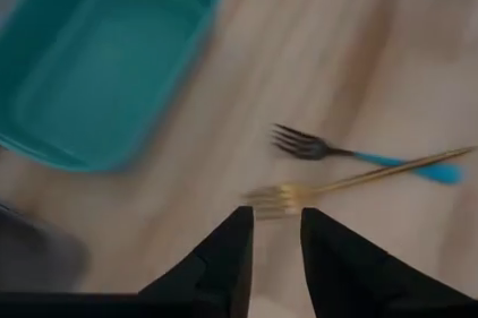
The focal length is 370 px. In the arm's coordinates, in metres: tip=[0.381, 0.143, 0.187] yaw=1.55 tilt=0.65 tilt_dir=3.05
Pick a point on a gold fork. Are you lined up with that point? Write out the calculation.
Gold fork: pixel (360, 179)
Where the gripper would land if it went straight down: (249, 259)
Offset right in the image ~ 0.096 m
Offset up in the image ~ 0.068 m
Image right, in the arm's axes = (cos(yaw), sin(yaw)) = (cos(1.55), sin(1.55)) = (0.021, 1.000)
Image up, in the arm's axes = (-sin(yaw), cos(yaw)) = (-1.000, 0.021)
Move = offset right * image right + offset up * image up = 0.096 * (0.021, 1.000) + 0.068 * (-1.000, 0.021) = (-0.066, 0.097) m
New position = tip + move = (0.381, 0.143) + (-0.066, 0.097) = (0.315, 0.240) m
Distance to move = sqrt((-0.066)**2 + 0.097**2) = 0.117 m
Lined up (within 0.02 m)? 0.117 >= 0.02, so no
